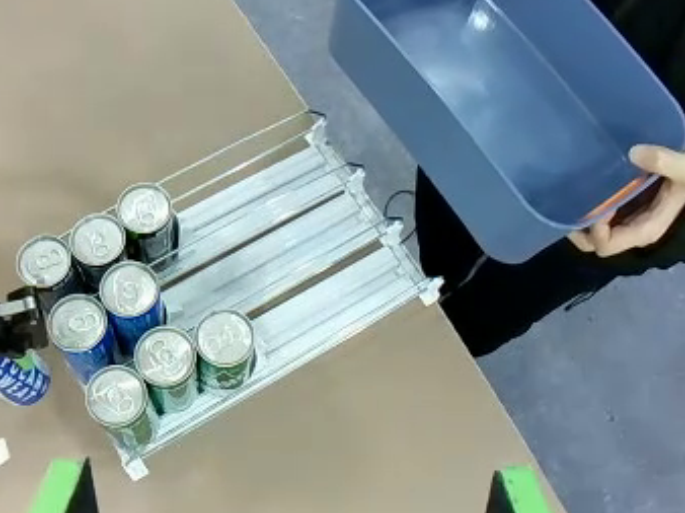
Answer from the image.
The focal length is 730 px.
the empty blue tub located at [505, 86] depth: 0.653 metres.
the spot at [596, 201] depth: 0.599 metres.
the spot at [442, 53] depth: 0.661 metres.
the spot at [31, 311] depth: 0.474 metres.
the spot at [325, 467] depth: 0.710 metres.
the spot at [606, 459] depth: 1.740 metres.
